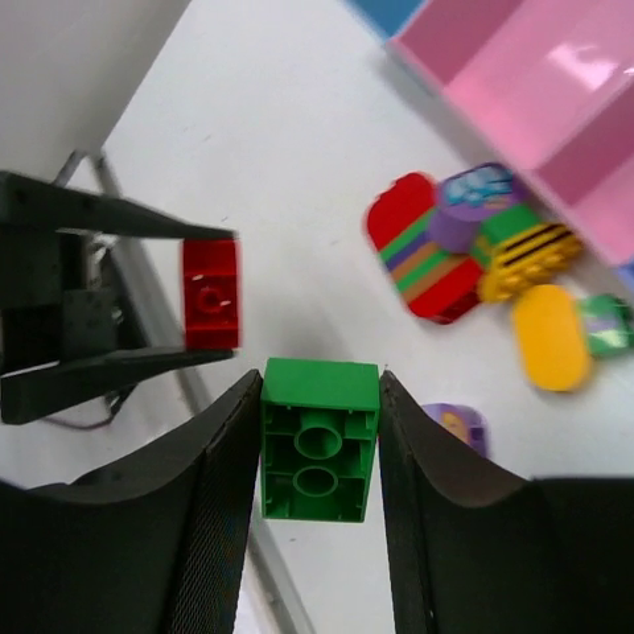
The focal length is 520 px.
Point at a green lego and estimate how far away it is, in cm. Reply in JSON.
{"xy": [318, 403], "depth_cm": 13.4}
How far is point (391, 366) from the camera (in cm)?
40.0
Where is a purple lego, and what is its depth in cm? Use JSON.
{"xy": [485, 190], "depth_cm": 32.1}
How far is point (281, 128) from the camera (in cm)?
52.0
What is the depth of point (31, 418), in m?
0.236
